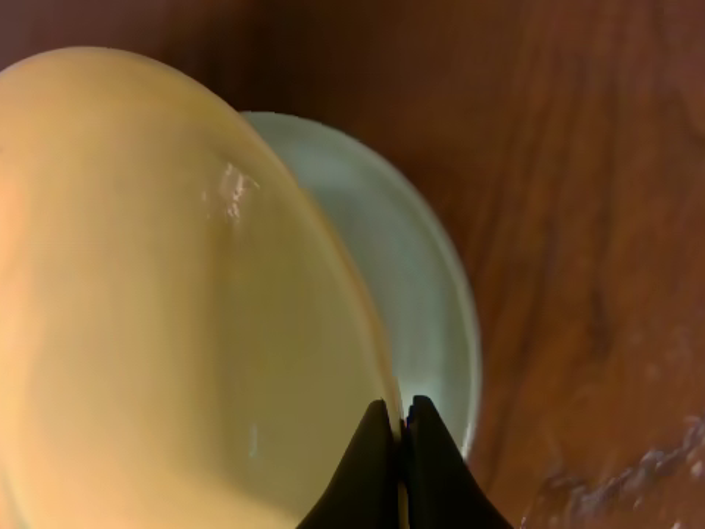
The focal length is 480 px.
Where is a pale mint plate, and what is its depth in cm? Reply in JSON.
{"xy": [378, 212], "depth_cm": 17.8}
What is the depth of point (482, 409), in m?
0.170
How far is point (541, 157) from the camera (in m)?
0.172
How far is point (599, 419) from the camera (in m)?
0.160
